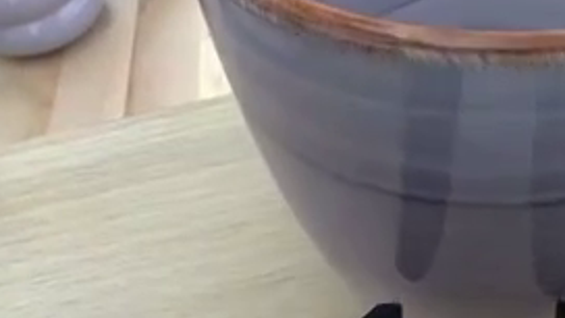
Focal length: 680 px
- What's the depth to point (204, 127)?
A: 5.6cm
B: 21.5cm
C: 11.0cm
- B
- whether point (183, 138) is farther from the viewer than point (302, 289)
A: No
B: Yes
- B
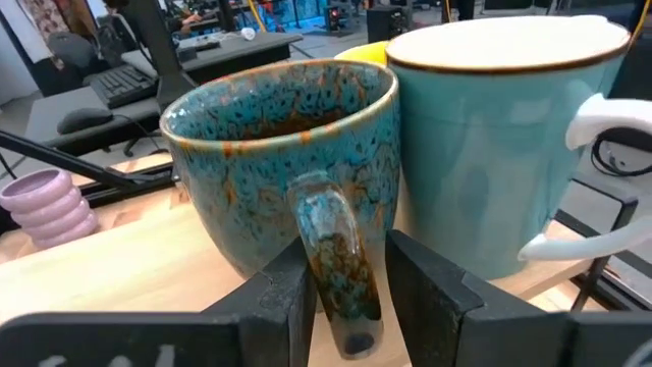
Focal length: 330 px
- What's the depth to point (91, 216)?
A: 53.1cm
B: 21.5cm
C: 33.8cm
D: 83.5cm
- A
- whether point (350, 65) is farther from the viewer than point (95, 132)
A: Yes
B: No
- B
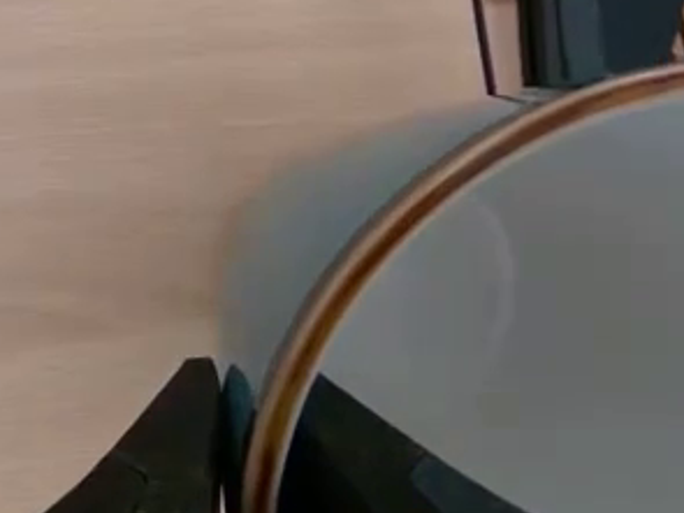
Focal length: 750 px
- What's the depth to point (441, 467)?
A: 4.0cm
B: 7.5cm
- B
- whether point (559, 24) is farther from the viewer than point (89, 335)
A: No
B: Yes
- B
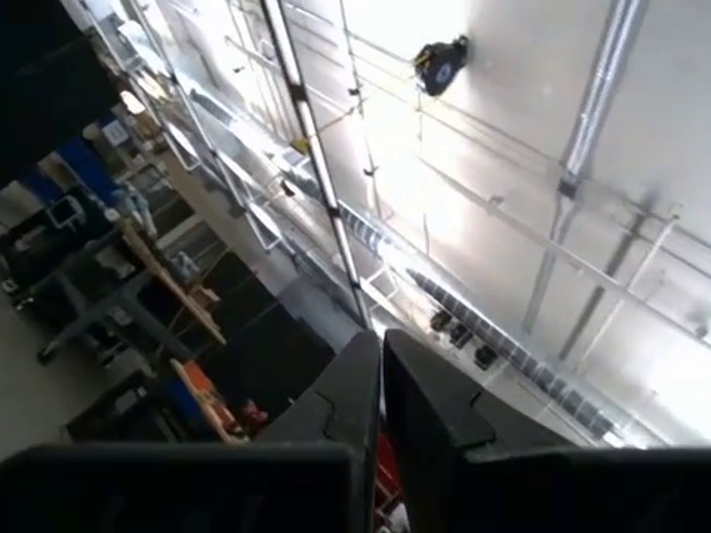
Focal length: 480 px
- What's the depth to point (288, 190)?
A: 450.3cm
B: 206.9cm
C: 95.1cm
- A
- whether point (599, 320) is farther from the viewer than point (710, 316)
A: No
B: Yes
- B
